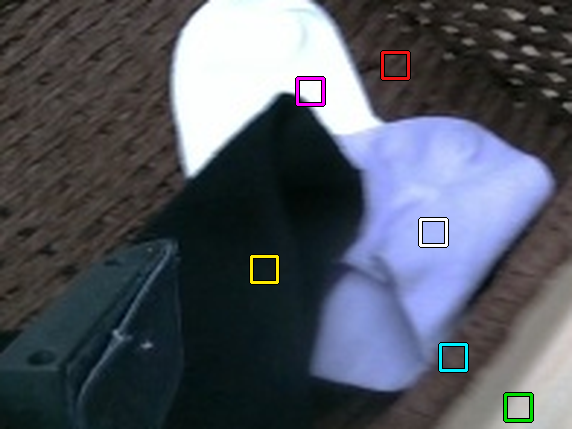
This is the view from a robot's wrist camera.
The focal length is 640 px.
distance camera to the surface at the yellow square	18.0 centimeters.
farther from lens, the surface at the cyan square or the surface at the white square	The surface at the white square.
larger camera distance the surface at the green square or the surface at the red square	The surface at the red square.
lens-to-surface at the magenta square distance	27.1 centimeters.
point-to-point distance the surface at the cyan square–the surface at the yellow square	7.2 centimeters.
